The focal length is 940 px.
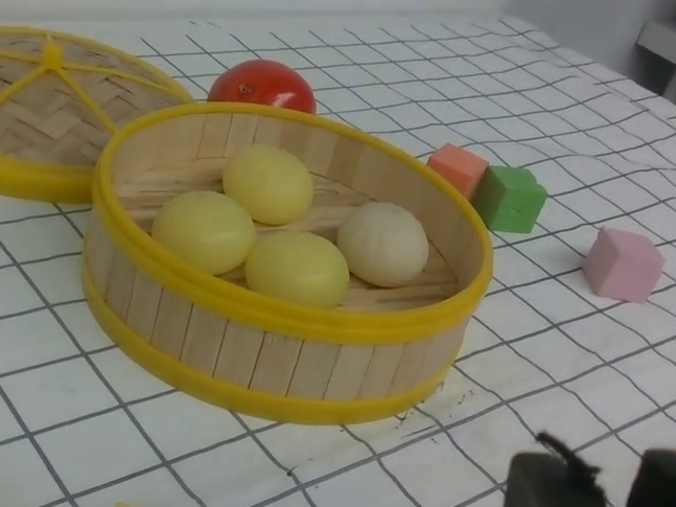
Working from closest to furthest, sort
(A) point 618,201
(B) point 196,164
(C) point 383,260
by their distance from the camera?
1. (C) point 383,260
2. (B) point 196,164
3. (A) point 618,201

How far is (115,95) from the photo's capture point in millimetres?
632

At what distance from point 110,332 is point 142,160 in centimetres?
11.7

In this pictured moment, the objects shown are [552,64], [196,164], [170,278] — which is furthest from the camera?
[552,64]

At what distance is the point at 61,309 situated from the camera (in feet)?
1.57

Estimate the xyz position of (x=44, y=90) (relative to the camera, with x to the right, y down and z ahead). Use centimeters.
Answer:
(-19.2, -10.7, 60.6)

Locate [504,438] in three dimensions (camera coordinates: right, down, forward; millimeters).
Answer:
(86, 97, 502)

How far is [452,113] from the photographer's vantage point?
2.865 feet

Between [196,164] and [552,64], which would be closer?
[196,164]

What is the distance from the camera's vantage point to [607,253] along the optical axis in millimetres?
644

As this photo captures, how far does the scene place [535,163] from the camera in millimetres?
828

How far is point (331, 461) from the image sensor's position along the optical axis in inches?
17.64

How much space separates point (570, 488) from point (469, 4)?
3.585 ft

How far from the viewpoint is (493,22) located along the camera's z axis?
116.2 centimetres

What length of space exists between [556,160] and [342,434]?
45.8 centimetres

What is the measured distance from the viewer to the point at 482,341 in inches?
22.52

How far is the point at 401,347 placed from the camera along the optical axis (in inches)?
17.78

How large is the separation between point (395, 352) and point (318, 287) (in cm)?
4.9

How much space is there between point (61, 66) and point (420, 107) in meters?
0.35

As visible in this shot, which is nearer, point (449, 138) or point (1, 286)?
point (1, 286)

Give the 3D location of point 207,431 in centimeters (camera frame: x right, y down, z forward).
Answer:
(-6.1, 8.4, 44.0)

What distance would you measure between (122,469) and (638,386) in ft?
1.06

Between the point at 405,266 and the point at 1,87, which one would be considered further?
the point at 1,87
